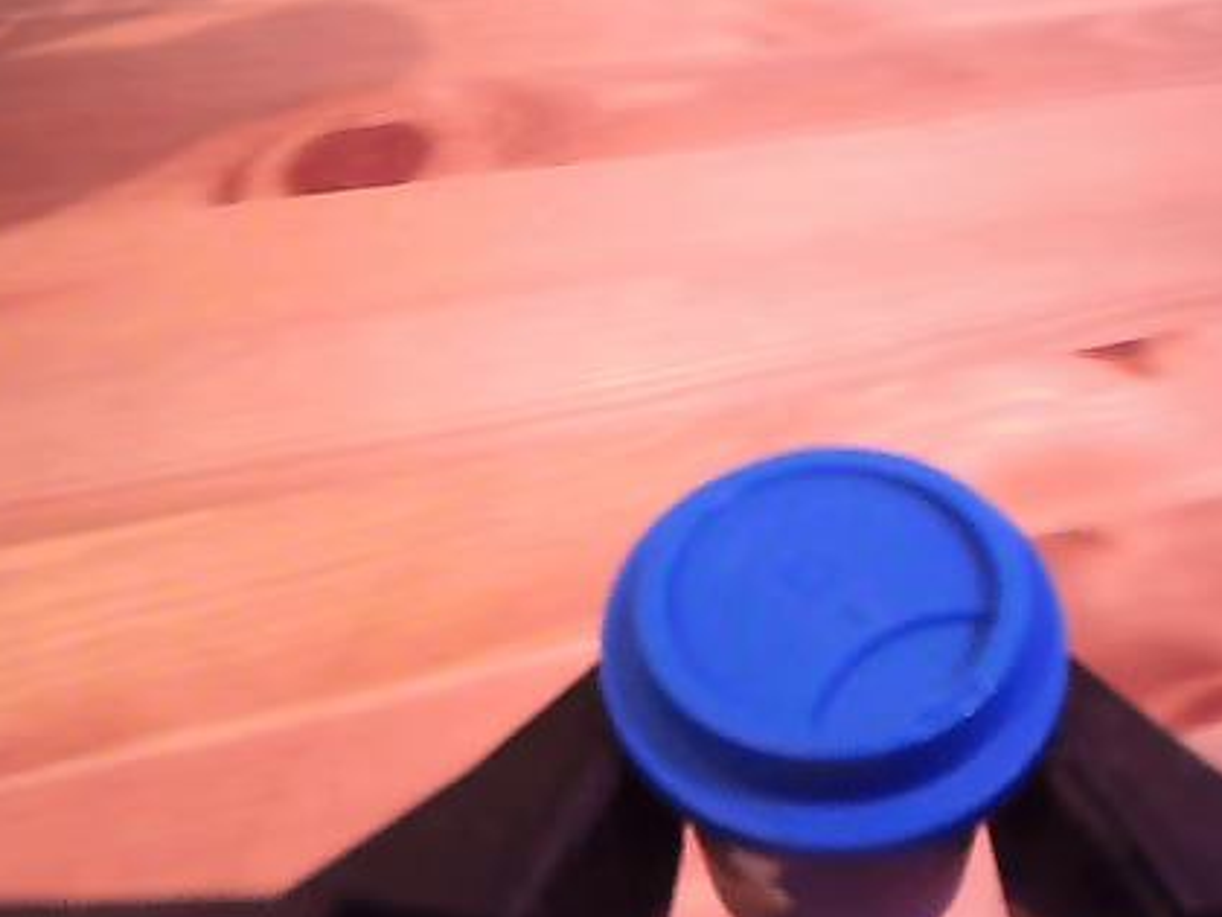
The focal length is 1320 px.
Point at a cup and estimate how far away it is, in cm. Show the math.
Pixel: (833, 673)
Edges: (626, 568), (999, 799)
Apparent size = √((999 - 626)² + (799 - 568)²) = 439 px
True size ≈ 3.2 cm
Depth = focal length × true size / apparent size = 1320 × 3.2 / 439 = 9.6 cm
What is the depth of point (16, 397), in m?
0.259
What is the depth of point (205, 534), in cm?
23.9
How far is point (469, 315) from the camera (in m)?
0.288
